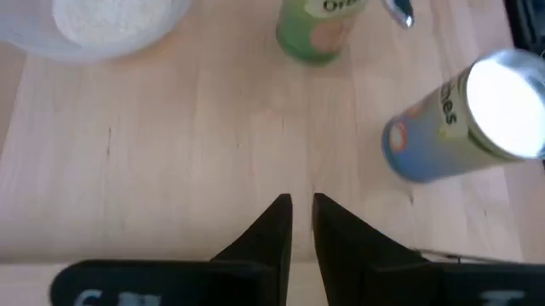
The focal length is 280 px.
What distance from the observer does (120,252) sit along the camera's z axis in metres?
0.20

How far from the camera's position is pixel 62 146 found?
214 millimetres

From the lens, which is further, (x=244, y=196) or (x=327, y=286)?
(x=244, y=196)

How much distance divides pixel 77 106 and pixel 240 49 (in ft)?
0.48

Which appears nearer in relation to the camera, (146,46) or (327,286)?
(327,286)

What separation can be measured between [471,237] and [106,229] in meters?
0.30

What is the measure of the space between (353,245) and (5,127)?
10.82 inches

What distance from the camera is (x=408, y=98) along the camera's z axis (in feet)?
0.86

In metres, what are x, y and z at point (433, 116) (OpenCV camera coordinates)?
(0.104, -0.026, 0.179)

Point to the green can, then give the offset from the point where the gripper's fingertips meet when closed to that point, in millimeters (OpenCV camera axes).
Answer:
(319, 30), offset (25, -117, 104)

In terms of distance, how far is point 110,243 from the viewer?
20.1cm

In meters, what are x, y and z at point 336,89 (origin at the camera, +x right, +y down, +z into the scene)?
(0.057, -0.061, 0.255)

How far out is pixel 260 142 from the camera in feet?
0.77

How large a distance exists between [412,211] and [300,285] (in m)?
0.12

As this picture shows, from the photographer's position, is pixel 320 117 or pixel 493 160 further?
pixel 320 117

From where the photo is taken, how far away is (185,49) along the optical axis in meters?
0.25

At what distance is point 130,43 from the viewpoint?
223 millimetres

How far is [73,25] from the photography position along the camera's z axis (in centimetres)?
22.8
